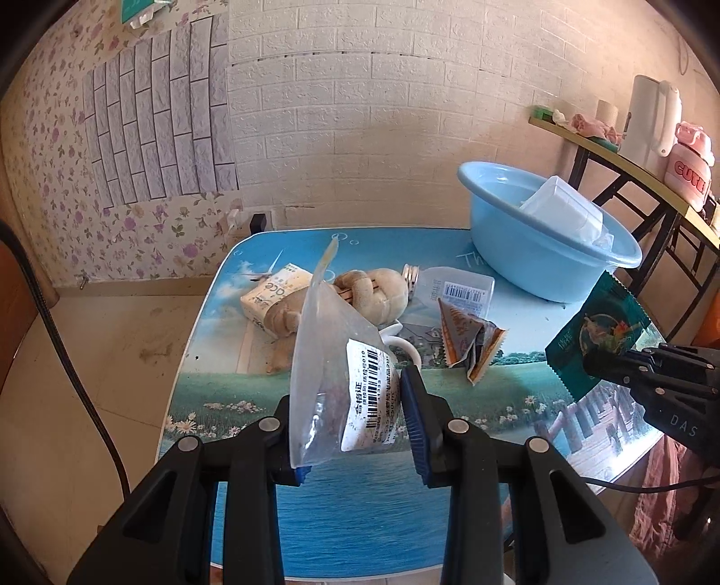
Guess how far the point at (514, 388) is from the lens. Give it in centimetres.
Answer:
18.3 cm
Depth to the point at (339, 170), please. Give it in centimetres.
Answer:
73.6 cm
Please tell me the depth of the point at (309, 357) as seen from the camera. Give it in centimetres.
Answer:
7.7 cm
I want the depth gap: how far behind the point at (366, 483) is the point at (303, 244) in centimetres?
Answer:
18.9 cm
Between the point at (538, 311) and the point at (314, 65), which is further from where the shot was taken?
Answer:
the point at (314, 65)
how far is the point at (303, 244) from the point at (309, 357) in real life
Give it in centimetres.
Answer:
26.8 cm
